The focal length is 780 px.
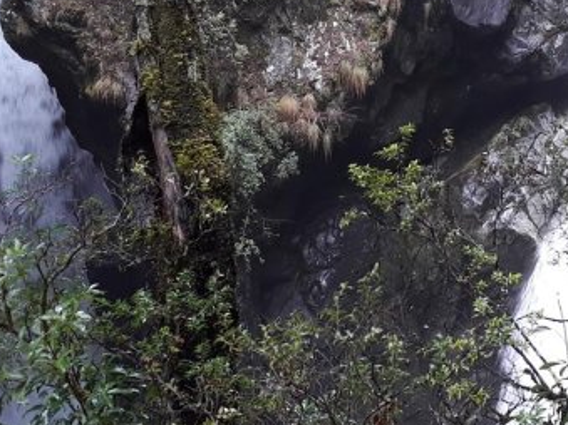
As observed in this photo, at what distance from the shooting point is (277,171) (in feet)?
34.2

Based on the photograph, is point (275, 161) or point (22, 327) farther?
point (275, 161)

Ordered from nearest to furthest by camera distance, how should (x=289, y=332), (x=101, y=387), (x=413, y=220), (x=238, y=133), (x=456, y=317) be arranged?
1. (x=101, y=387)
2. (x=289, y=332)
3. (x=413, y=220)
4. (x=238, y=133)
5. (x=456, y=317)

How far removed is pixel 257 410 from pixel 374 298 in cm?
163

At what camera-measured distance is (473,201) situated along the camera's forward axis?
12052mm

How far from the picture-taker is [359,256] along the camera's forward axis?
1259 cm

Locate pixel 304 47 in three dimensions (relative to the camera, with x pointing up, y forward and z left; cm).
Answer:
(235, 1092, -30)

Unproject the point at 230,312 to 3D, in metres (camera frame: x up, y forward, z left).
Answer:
(-0.40, 3.29, 0.20)

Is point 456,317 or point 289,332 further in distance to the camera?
point 456,317

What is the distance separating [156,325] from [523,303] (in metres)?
9.57

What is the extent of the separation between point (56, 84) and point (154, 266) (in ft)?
27.3

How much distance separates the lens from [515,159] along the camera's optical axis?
10244 millimetres

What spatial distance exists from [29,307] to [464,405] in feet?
7.35

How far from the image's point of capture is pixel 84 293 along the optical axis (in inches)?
115

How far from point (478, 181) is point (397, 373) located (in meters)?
8.53

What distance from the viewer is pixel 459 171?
12.4 meters

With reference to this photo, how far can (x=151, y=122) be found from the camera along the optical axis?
3.53 m

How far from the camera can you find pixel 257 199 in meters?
11.1

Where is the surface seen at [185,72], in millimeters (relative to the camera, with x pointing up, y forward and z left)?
(633, 3523, 431)

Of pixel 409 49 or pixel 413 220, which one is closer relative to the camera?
pixel 413 220

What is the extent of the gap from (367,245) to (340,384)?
8.52 m

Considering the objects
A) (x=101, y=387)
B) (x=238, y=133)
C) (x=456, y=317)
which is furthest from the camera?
(x=456, y=317)

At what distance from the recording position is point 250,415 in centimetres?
346
